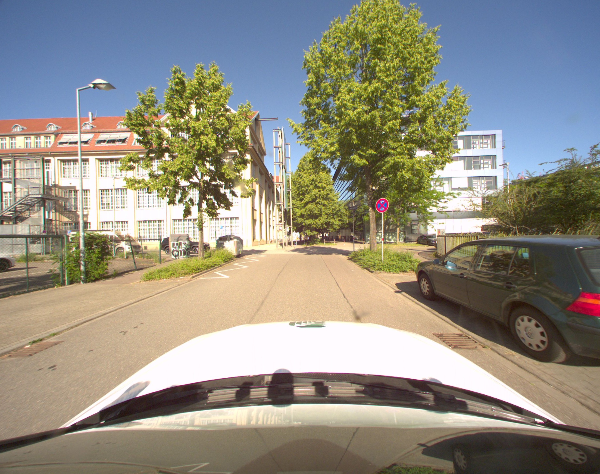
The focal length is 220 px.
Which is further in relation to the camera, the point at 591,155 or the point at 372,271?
the point at 591,155

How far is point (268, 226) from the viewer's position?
5429 centimetres

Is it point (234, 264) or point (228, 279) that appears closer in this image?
point (228, 279)

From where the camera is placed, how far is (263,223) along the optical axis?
4765 centimetres

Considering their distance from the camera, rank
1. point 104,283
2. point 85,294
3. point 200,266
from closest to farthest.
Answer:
point 85,294, point 104,283, point 200,266

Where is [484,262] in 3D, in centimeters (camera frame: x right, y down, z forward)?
(292, 43, 364)

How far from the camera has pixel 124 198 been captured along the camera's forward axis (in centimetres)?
3633

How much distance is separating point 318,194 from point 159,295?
26.9 m

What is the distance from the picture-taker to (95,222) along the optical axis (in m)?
35.7

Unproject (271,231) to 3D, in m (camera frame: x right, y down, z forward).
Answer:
(-8.90, -1.02, 60.62)

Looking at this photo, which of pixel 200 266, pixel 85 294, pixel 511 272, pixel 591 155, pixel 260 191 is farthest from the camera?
pixel 260 191

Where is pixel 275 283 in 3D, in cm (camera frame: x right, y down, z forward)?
(-93, 155, 736)

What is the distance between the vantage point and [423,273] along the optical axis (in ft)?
17.2

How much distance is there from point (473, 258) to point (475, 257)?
44 millimetres

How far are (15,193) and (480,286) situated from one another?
51.7 m

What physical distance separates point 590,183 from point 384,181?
12.9 meters

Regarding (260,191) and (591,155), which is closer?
(591,155)

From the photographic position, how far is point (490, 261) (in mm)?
3552

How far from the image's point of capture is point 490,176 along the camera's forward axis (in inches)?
1445

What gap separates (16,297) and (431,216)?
111 ft

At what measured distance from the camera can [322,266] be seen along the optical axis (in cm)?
1077

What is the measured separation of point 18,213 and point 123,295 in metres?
42.4

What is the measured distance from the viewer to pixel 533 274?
9.07ft
